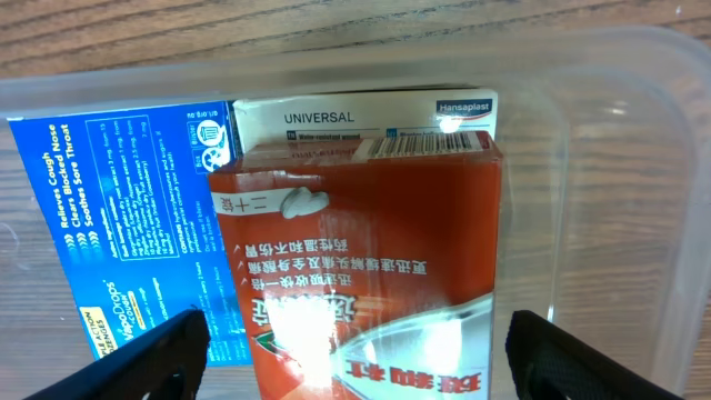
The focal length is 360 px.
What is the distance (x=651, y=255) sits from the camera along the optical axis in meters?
0.164

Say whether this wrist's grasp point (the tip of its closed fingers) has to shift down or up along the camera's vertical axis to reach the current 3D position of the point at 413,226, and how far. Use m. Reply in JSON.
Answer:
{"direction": "up", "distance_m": 0.028}

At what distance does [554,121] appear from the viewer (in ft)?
0.483

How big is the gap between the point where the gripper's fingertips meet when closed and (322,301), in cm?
1.2

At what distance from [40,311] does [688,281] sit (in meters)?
0.331

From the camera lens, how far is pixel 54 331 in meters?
0.201

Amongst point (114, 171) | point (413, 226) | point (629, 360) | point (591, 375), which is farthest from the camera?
point (629, 360)

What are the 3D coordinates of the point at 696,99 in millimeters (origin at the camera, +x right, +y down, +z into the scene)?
(136, -39, 141)

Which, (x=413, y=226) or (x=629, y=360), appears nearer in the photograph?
(x=413, y=226)

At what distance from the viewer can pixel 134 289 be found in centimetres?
14.6

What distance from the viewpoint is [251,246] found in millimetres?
99

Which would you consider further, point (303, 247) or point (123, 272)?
point (123, 272)

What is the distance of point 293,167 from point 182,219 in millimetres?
65

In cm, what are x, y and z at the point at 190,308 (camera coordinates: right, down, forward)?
(-6.6, 4.5, 14.7)

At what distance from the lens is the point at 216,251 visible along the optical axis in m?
0.138

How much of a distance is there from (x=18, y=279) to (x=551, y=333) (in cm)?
24.8

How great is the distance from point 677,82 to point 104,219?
0.228 m

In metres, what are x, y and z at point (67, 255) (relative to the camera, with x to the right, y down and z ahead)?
(-0.114, 0.023, 0.142)

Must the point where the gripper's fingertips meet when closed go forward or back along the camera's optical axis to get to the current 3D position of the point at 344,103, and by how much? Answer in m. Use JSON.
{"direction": "forward", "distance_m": 0.023}

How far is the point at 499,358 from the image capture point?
0.191m

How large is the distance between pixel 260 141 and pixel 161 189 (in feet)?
0.139

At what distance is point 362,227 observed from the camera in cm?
9.4

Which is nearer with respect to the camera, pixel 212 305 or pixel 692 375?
pixel 212 305

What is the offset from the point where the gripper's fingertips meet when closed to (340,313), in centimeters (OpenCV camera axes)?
(-0.3, -0.2, 0.6)

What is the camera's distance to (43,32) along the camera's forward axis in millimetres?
147

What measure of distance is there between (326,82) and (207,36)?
2.00 inches

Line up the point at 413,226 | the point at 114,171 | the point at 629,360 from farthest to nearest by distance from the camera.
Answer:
the point at 629,360, the point at 114,171, the point at 413,226
